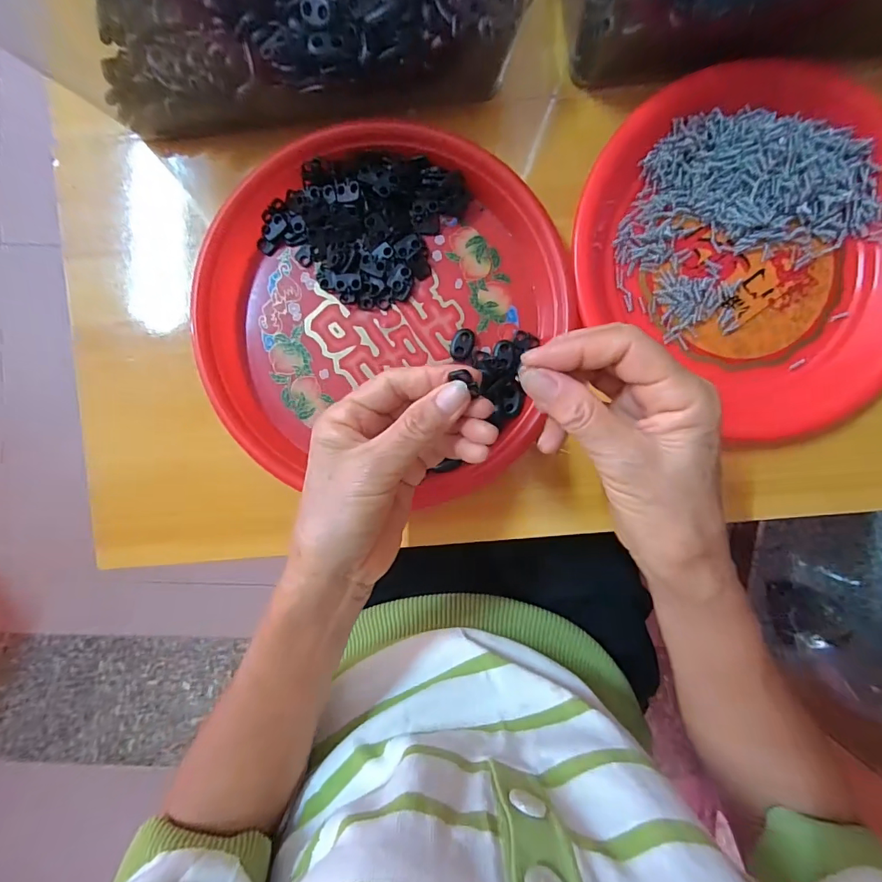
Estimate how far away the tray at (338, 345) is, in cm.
30.5
